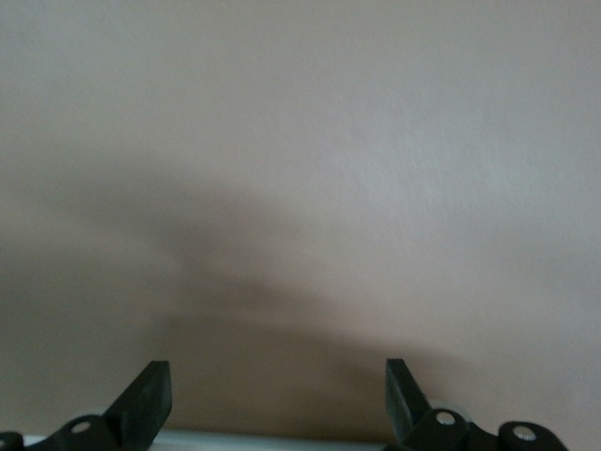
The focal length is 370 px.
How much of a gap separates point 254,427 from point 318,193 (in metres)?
0.195

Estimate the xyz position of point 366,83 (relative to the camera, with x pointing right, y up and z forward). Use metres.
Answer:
(0.044, 0.101, 0.250)

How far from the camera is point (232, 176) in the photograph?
0.854 ft

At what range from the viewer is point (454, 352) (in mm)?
282

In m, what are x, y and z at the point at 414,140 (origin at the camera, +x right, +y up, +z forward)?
(0.078, 0.063, 0.256)

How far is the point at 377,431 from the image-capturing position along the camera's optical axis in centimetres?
29.3

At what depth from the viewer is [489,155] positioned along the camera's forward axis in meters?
0.257

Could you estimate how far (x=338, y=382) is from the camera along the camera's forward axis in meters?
0.286

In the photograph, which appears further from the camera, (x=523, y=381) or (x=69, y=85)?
(x=523, y=381)

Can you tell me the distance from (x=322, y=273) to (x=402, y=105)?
0.435 feet

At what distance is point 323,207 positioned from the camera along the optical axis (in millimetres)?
264

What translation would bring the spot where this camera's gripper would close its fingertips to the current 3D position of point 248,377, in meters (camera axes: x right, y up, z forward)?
(-0.033, -0.054, 0.121)

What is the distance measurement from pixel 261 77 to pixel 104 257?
0.174m

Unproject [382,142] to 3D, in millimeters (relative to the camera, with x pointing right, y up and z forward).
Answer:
(56, 62, 257)

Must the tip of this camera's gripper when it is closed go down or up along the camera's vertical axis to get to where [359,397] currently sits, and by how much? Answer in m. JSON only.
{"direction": "down", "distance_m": 0.072}

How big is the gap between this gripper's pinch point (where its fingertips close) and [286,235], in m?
0.118

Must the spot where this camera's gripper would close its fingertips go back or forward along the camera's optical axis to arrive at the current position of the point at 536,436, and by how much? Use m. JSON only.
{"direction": "back", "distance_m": 0.072}

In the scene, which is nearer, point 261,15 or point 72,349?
point 261,15

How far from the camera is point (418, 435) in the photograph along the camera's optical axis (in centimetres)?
9.6

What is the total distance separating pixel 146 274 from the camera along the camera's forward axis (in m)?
0.272

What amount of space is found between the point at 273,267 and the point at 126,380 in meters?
0.149

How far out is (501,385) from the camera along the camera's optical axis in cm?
28.6

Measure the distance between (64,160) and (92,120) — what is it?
3.5 cm

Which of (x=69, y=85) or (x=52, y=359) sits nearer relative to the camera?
(x=69, y=85)

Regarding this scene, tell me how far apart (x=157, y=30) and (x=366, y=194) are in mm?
183
